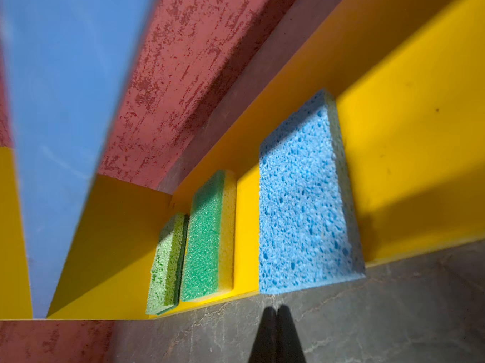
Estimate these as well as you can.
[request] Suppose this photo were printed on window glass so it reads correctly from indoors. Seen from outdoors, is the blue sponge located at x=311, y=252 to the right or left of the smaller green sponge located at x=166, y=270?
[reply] Left.
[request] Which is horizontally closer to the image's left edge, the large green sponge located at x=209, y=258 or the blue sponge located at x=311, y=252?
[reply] The large green sponge.
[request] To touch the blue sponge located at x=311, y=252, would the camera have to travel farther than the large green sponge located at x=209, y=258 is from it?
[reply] No.
